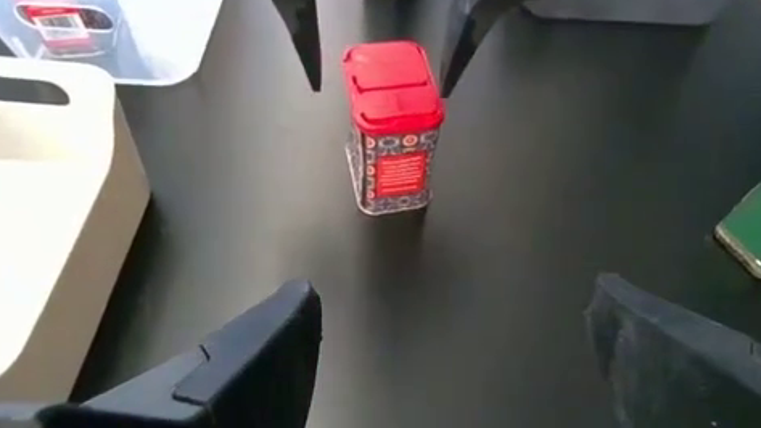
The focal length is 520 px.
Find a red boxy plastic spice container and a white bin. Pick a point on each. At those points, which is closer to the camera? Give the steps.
Red boxy plastic spice container: at (388, 73), depth ≈ 27.8 cm
White bin: at (20, 190), depth ≈ 32.1 cm
Comparison: 27.8 < 32.1
Closer: red boxy plastic spice container
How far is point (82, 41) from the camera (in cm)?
35.4
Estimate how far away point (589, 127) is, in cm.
39.5
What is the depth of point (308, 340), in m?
0.093
